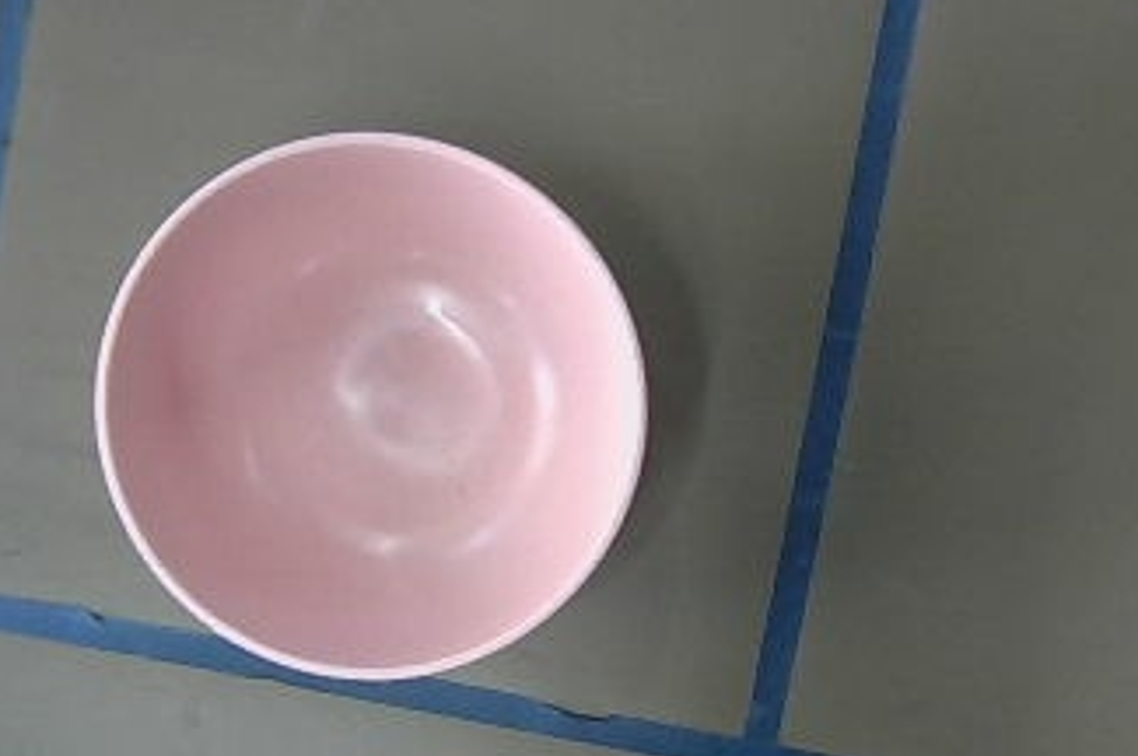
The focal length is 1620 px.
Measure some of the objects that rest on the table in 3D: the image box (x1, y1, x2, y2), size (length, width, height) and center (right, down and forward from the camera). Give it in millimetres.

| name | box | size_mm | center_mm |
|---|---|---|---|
| pink bowl | [95, 133, 644, 679] | [132, 131, 52] | [-47, 8, 430] |

